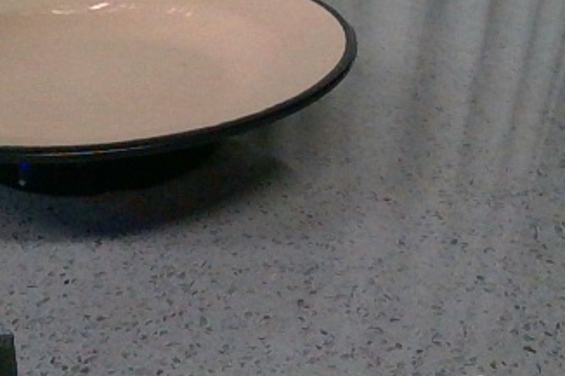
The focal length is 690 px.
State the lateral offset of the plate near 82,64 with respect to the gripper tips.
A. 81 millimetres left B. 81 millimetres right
A.
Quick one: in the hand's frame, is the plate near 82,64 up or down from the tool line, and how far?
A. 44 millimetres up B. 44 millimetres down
B.
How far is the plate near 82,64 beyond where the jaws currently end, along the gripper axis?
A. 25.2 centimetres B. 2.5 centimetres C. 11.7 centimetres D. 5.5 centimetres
A.
